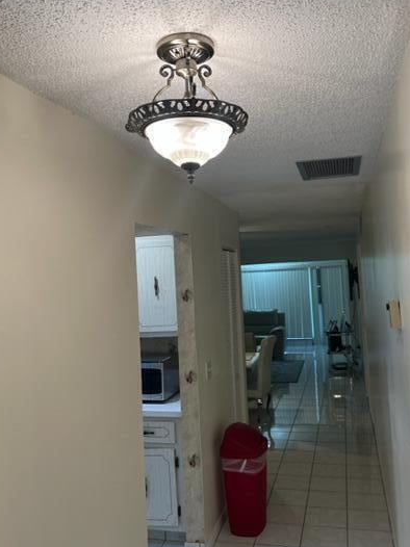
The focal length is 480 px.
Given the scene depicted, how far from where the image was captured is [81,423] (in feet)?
5.71

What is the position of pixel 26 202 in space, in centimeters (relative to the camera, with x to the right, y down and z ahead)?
(-56, -22, 150)

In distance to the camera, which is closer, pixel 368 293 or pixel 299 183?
pixel 299 183

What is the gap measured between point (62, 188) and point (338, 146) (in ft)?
4.63

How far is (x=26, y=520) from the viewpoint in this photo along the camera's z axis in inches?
56.7

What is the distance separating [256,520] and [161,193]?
2278mm

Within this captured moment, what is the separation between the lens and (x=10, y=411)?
54.8 inches

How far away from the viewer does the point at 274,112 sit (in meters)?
1.88

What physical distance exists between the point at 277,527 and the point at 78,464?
2.20m

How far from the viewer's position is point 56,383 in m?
1.61

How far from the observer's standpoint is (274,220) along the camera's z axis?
5288 mm

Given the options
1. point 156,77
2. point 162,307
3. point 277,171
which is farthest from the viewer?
point 162,307

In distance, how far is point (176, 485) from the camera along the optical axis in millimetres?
3172

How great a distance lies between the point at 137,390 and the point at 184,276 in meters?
0.98

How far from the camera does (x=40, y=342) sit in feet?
5.01

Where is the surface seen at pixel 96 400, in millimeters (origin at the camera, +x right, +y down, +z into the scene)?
(-414, 485, 1845)

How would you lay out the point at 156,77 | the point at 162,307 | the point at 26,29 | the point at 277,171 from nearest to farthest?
the point at 26,29, the point at 156,77, the point at 277,171, the point at 162,307

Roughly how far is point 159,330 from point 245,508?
4.34 ft

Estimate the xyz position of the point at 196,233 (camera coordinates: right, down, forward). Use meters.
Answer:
(-0.06, -0.27, 3.17)

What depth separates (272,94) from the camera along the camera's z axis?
5.52 feet

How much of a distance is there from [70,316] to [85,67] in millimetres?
831

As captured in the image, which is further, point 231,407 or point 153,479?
point 231,407

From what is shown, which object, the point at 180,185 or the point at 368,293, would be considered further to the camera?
the point at 368,293
